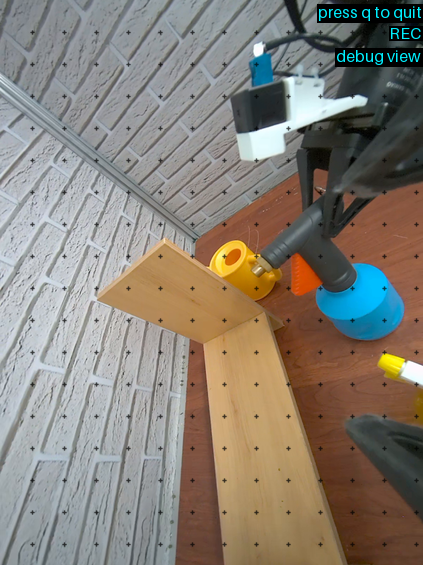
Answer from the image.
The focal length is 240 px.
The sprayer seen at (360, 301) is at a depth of 30.6 centimeters.
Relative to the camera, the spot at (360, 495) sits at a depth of 28.2 centimeters.
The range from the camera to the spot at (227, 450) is 34.5 centimeters.
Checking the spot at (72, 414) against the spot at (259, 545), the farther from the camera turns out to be the spot at (72, 414).
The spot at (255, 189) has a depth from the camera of 80.1 centimeters.
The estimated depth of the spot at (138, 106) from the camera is 64.6 centimeters.
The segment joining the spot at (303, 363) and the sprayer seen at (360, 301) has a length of 17.0 centimeters.
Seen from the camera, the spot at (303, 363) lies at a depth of 41.9 centimeters.
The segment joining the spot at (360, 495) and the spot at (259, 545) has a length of 13.8 centimeters.
